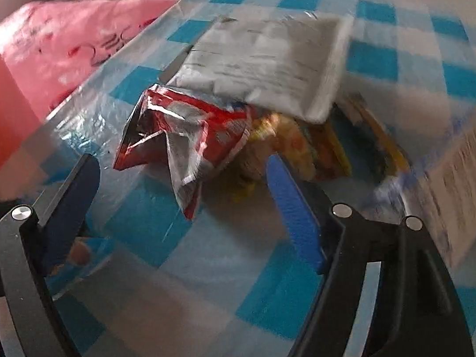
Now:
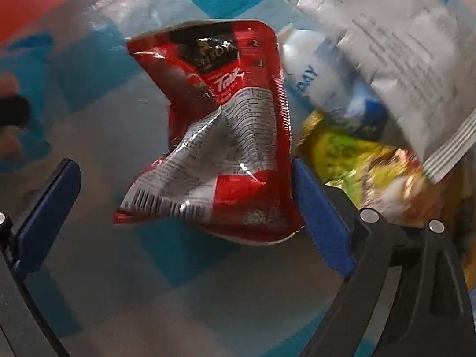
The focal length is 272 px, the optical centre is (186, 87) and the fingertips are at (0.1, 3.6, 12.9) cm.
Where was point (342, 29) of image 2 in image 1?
[211, 82]
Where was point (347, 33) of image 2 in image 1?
[215, 83]
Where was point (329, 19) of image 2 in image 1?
[200, 81]
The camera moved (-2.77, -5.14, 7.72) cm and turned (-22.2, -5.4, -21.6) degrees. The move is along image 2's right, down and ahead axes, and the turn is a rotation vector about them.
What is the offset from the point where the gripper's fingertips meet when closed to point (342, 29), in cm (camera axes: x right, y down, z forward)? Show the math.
In image 1: (211, 82)
Lens distortion: too large to triangulate
Depth ≈ 11.7 cm
Right of the camera ≈ 7.7 cm
Down from the camera ≈ -2.8 cm
From the fingertips = (right, down, depth) - fingertips = (7.7, -2.8, 11.7) - (0.1, 3.6, 12.9) = (7.6, -6.4, -1.2) cm
Would the fingertips close on that exact spot? no
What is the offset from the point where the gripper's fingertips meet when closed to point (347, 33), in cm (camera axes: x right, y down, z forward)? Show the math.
In image 1: (215, 83)
Lens distortion: too large to triangulate
Depth ≈ 11.5 cm
Right of the camera ≈ 7.9 cm
Down from the camera ≈ -2.6 cm
From the fingertips = (right, down, depth) - fingertips = (7.9, -2.6, 11.5) - (0.1, 3.6, 12.9) = (7.8, -6.2, -1.4) cm
Would the fingertips close on that exact spot? no
